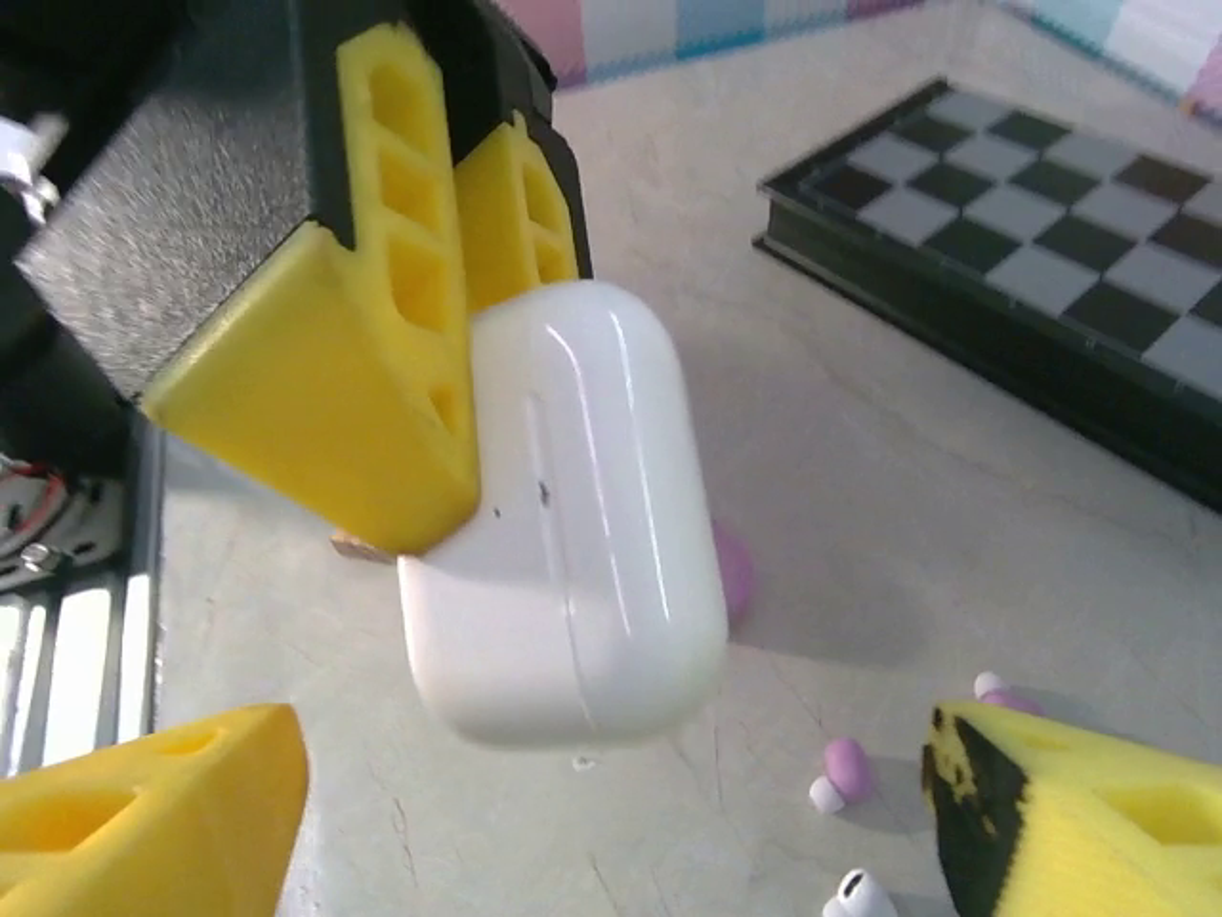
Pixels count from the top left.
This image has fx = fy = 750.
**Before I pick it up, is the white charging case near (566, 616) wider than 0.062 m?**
No.

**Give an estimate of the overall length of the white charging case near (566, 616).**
~0.055 m.

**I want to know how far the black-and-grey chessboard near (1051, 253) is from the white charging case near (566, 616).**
~0.398 m.

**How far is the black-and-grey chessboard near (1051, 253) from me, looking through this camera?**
~0.383 m.

